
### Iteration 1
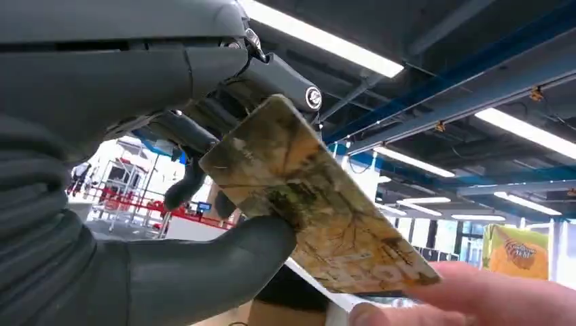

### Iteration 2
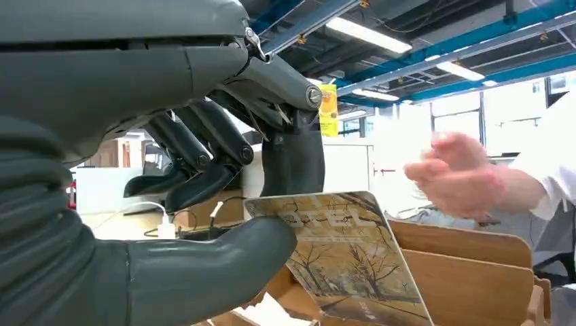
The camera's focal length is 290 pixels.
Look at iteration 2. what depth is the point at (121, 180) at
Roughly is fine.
59 in, roughly.

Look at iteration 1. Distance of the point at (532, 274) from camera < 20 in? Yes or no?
yes

